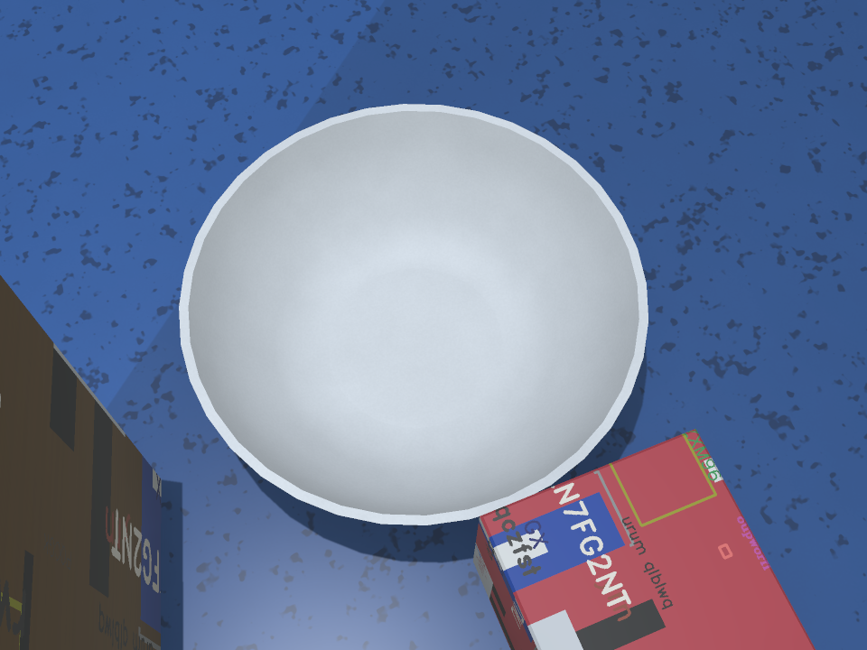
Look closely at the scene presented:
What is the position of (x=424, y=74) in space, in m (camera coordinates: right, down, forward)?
(-0.004, -0.102, 0.438)

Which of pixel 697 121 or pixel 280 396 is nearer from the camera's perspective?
pixel 280 396

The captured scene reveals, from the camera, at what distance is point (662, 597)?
0.292 m

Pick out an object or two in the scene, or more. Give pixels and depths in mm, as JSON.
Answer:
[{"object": "bowl", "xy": [414, 314], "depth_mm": 388}]

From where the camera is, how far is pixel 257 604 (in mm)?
348

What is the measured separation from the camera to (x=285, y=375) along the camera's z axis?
1.221 feet

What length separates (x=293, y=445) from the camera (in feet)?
1.151

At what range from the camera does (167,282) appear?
15.67 inches

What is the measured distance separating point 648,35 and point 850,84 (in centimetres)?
8.3

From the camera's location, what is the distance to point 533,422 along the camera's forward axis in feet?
1.185

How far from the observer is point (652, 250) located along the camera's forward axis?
403 mm

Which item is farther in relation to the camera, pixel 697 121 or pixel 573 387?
pixel 697 121

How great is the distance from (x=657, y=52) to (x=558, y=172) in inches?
4.11

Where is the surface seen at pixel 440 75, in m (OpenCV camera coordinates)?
(0.003, -0.102, 0.438)

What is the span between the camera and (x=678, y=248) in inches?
15.90

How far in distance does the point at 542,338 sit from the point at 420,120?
88 millimetres

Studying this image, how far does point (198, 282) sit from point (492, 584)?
5.33 inches
